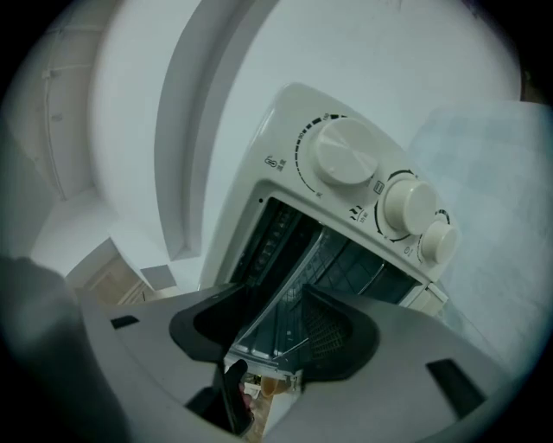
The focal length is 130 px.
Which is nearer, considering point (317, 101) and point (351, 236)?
point (317, 101)

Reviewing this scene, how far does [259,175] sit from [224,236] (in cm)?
5.0

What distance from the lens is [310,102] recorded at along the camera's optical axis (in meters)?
0.063

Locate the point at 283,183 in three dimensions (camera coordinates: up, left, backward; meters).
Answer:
(0.022, -0.005, -0.078)

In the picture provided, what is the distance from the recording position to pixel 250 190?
0.262 ft

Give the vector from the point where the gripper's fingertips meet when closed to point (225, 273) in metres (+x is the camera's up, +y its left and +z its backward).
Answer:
(0.003, 0.040, -0.007)

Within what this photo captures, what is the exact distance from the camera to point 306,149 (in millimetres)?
71

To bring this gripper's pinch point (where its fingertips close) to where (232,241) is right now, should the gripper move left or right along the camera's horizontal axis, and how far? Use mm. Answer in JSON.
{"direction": "left", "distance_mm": 24}

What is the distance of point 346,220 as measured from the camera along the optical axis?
0.082m

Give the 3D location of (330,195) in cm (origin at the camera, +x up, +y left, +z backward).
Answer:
(1.5, -3.5, -7.8)

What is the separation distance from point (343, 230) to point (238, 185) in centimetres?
8.0

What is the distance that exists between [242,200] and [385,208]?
0.097 m

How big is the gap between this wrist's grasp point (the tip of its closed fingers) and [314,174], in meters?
0.092

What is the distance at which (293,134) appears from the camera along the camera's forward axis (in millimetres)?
69

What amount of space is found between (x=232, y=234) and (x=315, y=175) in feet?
0.223

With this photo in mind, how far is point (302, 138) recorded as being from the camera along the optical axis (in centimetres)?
6.9

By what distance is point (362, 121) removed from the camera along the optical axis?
63 millimetres

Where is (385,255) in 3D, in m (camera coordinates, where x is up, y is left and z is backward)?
(-0.031, -0.097, -0.093)

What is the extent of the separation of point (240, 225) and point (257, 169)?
0.039 m

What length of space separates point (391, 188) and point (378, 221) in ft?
0.083

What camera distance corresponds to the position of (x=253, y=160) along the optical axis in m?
0.074

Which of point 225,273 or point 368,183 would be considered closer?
point 368,183

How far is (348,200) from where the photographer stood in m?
0.077
